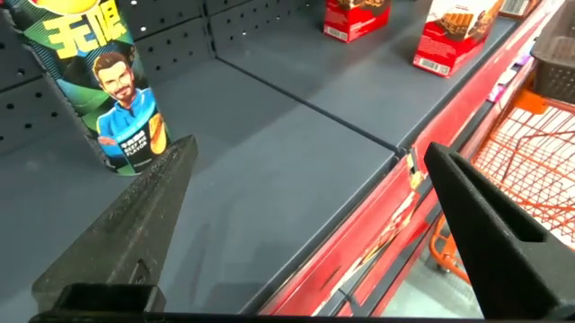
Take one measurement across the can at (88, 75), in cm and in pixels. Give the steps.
True span ≈ 6.3 cm
Edges: (62, 92), (134, 46)
Apparent span = √((134 − 62)² + (92 − 46)²) = 85 px
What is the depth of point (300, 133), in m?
0.316
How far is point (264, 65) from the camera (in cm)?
40.9
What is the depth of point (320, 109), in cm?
34.1
